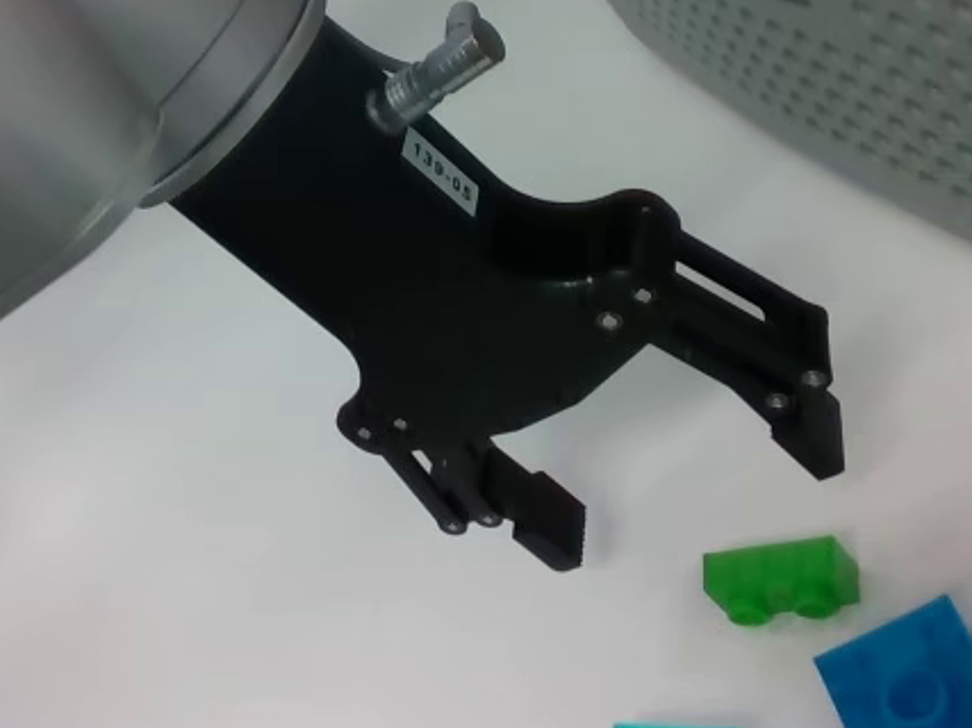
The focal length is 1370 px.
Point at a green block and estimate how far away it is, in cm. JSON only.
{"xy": [784, 578], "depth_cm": 30.9}
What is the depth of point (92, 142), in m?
0.193
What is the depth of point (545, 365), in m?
0.280
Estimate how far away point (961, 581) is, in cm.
29.7
